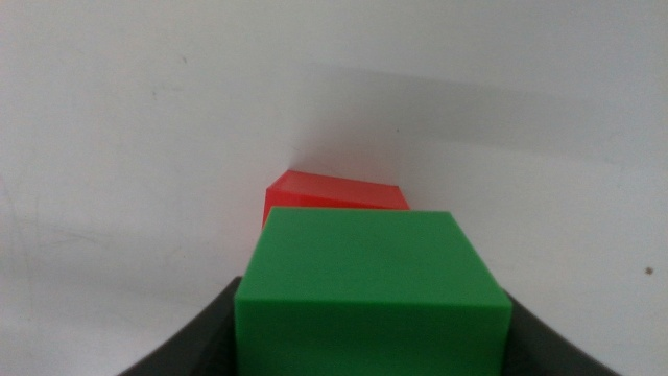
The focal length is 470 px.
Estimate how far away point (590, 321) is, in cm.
21.3
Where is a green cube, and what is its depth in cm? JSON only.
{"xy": [370, 298], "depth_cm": 9.4}
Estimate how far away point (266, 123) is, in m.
0.203
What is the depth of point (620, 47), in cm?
19.3
